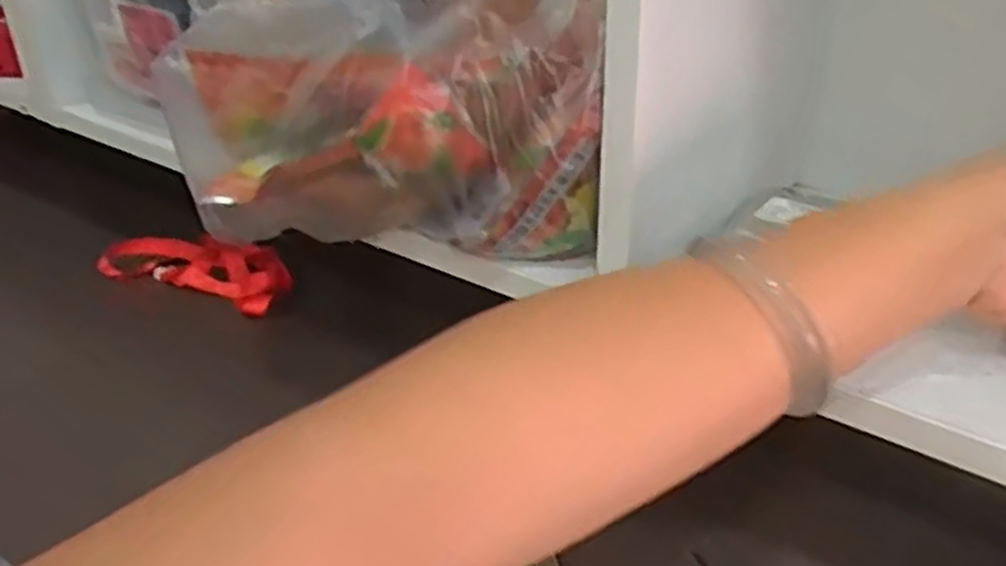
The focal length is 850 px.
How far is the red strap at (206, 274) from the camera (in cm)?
67.6
